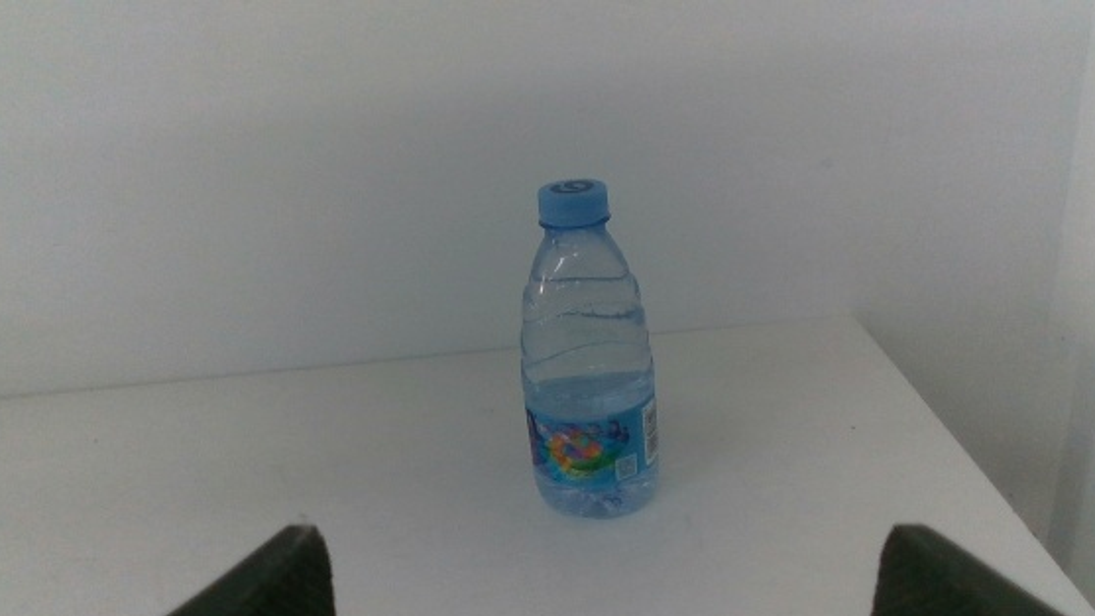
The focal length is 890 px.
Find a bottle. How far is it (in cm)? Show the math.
Position in the image: (584, 327)
Edges: (577, 179), (595, 515)
Size in the image = √((595 - 577)² + (515 - 179)²) = 336 px
True size ≈ 16.4 cm
Depth = focal length · true size / size in the image = 890 · 16.4 / 336 = 43.4 cm
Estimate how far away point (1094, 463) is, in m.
0.611
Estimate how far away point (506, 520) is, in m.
0.458
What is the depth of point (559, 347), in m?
0.410
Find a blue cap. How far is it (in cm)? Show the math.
Position in the image: (571, 197)
Edges: (539, 203), (606, 203)
Size in the image = 606 - 539 = 67 px
True size ≈ 3.0 cm
Depth = focal length · true size / size in the image = 890 · 3.0 / 67 = 39.9 cm
